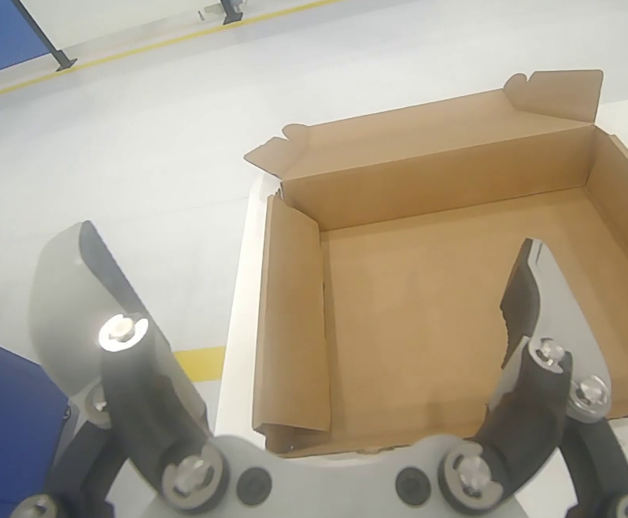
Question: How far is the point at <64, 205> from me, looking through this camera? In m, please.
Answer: 1.852 metres

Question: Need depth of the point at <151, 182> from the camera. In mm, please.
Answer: 1775 millimetres

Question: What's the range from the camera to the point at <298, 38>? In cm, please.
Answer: 221.6 centimetres

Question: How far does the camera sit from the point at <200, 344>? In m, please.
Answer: 1.256 metres

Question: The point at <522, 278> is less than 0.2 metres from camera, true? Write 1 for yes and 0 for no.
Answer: 1

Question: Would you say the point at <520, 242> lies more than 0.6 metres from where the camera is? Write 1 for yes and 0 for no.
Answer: 0

